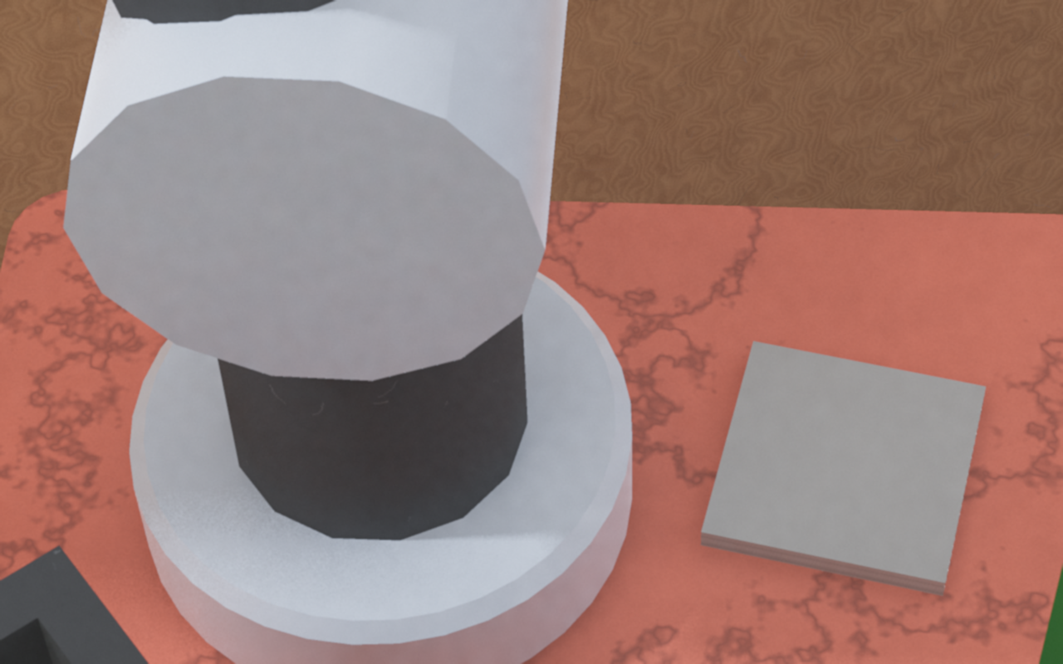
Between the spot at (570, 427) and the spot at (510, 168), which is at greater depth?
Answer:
the spot at (570, 427)
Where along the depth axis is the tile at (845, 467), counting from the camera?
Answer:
684mm
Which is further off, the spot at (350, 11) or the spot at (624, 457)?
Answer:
the spot at (624, 457)
